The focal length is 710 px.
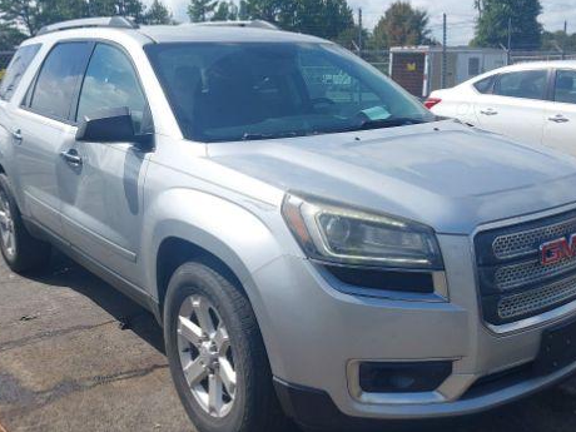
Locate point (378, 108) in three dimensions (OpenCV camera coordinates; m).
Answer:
(0.53, -0.62, 4.10)

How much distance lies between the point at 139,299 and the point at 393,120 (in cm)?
170

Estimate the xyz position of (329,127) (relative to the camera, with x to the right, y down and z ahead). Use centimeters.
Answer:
(22, -47, 374)

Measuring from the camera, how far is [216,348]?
10.2 feet

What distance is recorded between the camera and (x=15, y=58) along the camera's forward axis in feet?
19.3

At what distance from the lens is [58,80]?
4.82 metres

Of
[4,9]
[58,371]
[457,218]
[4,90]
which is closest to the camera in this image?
[457,218]

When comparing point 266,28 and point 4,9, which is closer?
point 266,28

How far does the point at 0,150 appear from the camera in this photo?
5.53 metres

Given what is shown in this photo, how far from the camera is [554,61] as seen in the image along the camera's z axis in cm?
927

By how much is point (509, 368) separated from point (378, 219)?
0.78m

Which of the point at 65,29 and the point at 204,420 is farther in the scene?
the point at 65,29

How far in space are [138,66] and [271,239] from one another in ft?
5.23

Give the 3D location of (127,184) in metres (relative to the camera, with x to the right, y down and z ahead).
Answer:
(-0.83, -0.16, 3.67)

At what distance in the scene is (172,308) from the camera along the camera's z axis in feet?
10.9

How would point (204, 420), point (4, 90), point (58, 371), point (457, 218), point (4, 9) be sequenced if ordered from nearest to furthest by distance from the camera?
point (457, 218) < point (204, 420) < point (58, 371) < point (4, 90) < point (4, 9)

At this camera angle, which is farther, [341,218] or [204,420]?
[204,420]

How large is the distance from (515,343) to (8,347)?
10.3 ft

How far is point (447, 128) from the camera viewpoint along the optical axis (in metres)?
3.90

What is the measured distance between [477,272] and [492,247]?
0.12m

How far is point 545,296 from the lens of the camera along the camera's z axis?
111 inches

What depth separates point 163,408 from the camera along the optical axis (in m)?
3.61

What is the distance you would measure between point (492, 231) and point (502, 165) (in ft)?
1.89
